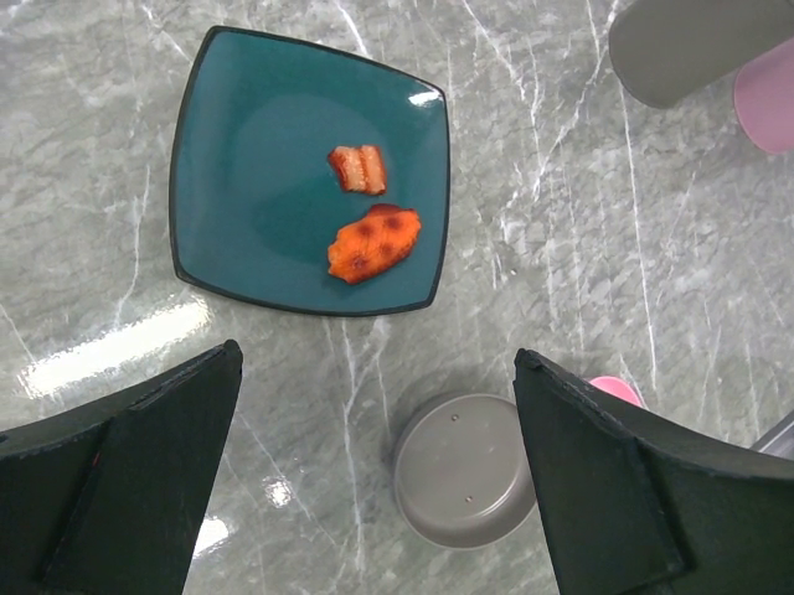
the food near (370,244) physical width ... 4 centimeters
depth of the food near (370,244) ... 32 centimeters
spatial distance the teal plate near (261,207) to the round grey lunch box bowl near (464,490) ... 24 centimeters
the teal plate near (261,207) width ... 19 centimeters
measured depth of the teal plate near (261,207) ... 32 centimeters
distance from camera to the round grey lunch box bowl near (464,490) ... 35 centimeters
